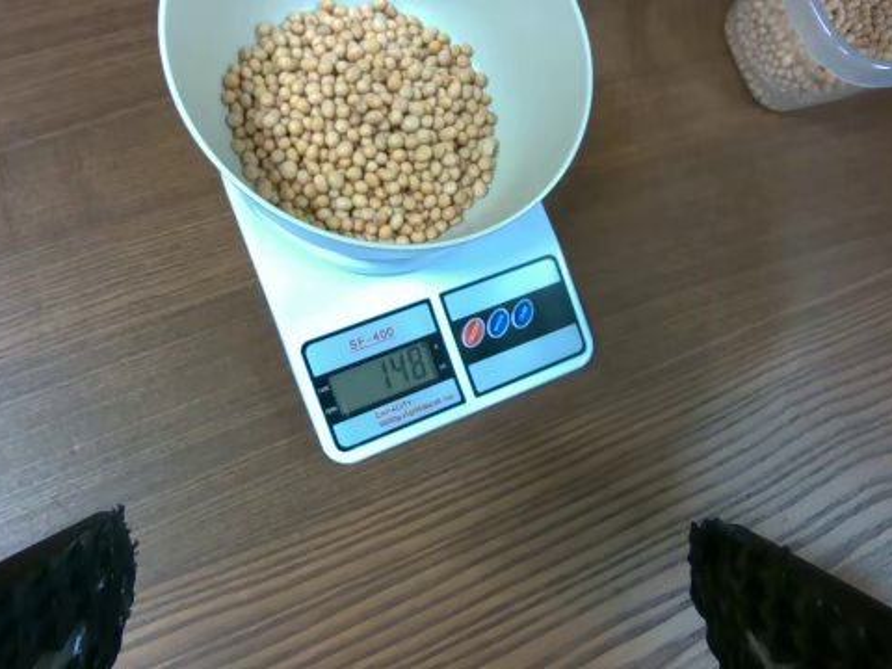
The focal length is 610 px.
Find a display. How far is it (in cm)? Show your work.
Location: (402, 370)
Edge pixels: (335, 397), (431, 359)
Span in pixels = √((431 - 335)² + (397 - 359)²) = 103 px
Physical span ≈ 5.1 cm
Distance from the camera = focal length · physical span / span in pixels = 610 · 5.1 / 103 = 30.2 cm
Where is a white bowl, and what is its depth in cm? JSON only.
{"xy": [523, 34], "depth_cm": 27.9}
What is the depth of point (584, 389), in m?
0.334
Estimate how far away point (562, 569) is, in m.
0.315
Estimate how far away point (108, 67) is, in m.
0.310
